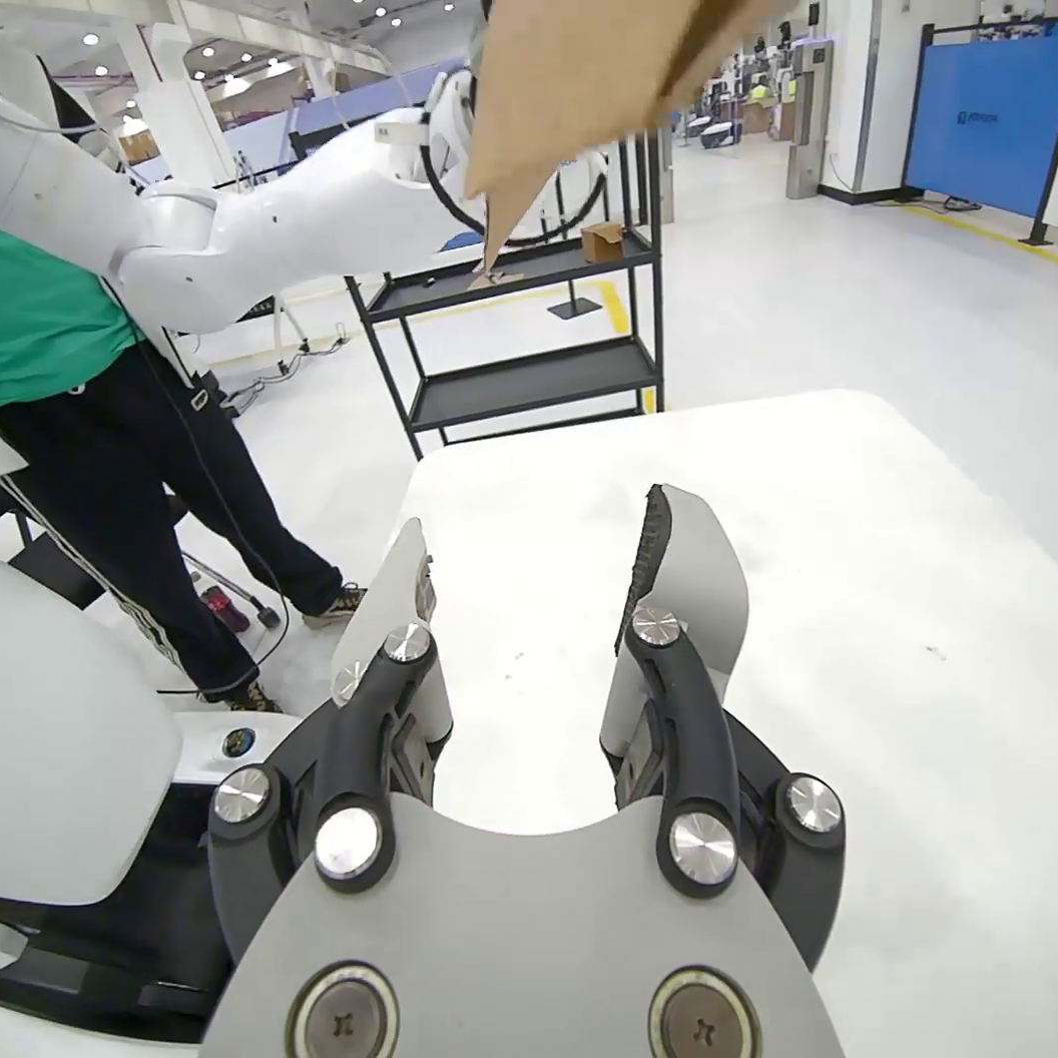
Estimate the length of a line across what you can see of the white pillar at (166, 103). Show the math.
Physical size ≈ 54.0 cm
Edge pixels: (140, 113), (203, 90)
Size in the image = sqrt((203 - 140)^2 + (113 - 90)^2) = 67 px
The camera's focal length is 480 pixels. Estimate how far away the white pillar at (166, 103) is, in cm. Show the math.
Distance from the camera = focal length * physical size / size in the image = 480 * 54.0 / 67 = 386.9 cm
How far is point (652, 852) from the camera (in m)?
0.06
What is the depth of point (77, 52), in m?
3.63
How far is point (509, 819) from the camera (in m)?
0.31
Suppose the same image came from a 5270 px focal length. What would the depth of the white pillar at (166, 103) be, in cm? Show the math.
Distance from the camera = focal length * physical size / size in the image = 5270 * 54.0 / 67 = 4247.5 cm
